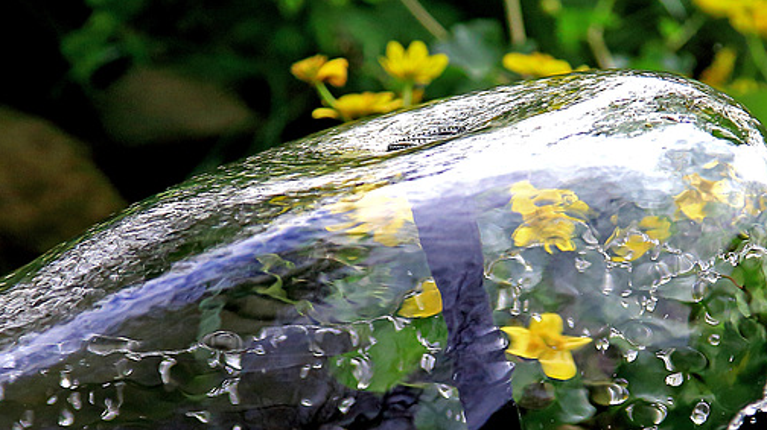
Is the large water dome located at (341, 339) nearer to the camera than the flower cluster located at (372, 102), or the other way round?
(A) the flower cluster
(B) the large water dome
(B)
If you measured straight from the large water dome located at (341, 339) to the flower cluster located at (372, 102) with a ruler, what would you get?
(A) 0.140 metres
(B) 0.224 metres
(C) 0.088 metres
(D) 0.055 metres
(A)
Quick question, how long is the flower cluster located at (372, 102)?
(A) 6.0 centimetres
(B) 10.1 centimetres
(A)
